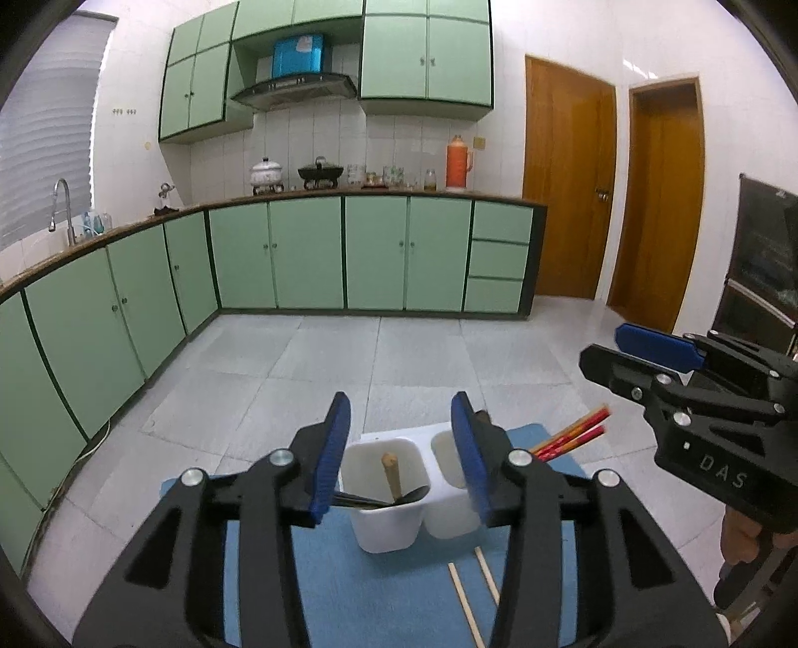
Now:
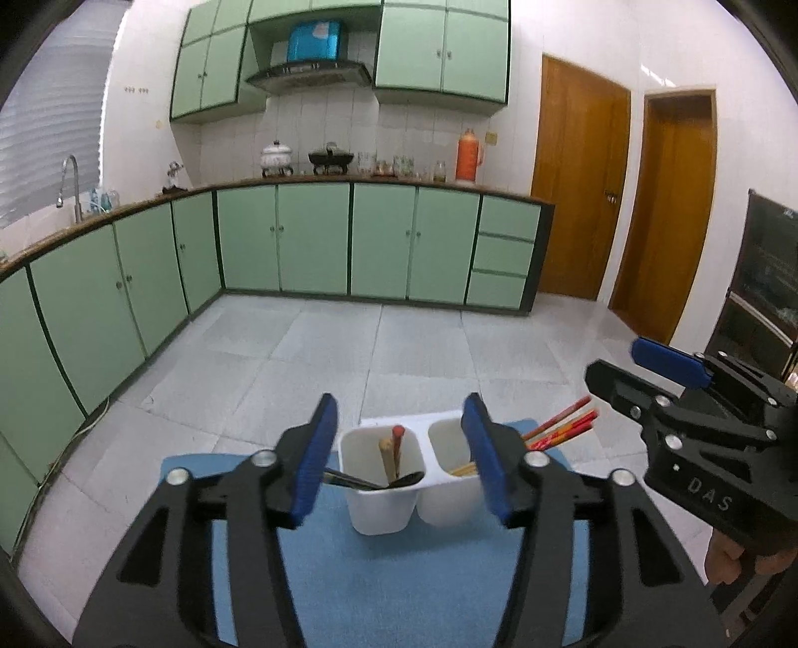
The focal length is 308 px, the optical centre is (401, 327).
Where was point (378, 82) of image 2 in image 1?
[363, 94]
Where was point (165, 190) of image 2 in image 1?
[157, 211]
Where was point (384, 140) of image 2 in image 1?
[373, 151]
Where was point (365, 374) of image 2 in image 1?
[367, 388]
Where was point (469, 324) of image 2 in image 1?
[468, 331]
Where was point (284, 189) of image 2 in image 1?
[275, 206]
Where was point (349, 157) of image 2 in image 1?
[339, 170]
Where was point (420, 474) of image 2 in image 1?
[425, 488]
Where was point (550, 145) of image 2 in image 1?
[539, 146]
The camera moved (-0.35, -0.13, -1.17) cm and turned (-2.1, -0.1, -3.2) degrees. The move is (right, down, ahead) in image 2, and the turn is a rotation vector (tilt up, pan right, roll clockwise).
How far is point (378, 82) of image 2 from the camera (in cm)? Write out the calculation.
In image 1: (363, 94)
Lens distortion: too large to triangulate
Estimated depth ≈ 135.5 cm
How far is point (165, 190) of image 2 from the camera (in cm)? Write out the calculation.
In image 1: (157, 211)
Lens distortion: too large to triangulate
Estimated depth ≈ 125.8 cm
